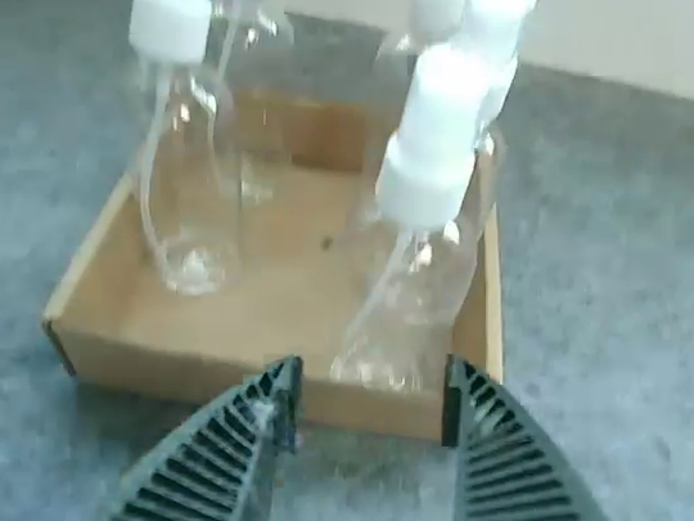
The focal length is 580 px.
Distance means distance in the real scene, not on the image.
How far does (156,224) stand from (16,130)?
134mm

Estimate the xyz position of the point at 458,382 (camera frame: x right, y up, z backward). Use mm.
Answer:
(22, -24, -112)

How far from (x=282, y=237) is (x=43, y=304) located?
0.105 m

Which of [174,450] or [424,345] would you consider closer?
[174,450]

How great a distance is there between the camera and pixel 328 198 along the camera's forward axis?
0.299 meters

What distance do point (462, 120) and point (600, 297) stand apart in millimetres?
158

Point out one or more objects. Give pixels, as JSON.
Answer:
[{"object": "capped bottle", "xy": [417, 248]}]

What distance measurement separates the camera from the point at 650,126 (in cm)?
37.3

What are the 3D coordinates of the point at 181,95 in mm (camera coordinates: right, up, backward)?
(-54, 54, -192)

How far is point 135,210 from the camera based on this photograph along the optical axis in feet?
0.805

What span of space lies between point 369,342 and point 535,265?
0.321ft

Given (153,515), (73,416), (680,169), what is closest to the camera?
(153,515)

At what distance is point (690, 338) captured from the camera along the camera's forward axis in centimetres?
26.3

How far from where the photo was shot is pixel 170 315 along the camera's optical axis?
9.65 inches

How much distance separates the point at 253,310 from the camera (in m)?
0.250

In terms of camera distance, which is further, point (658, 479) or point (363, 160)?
point (363, 160)

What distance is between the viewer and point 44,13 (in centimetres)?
39.2

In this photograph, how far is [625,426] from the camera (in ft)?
0.757
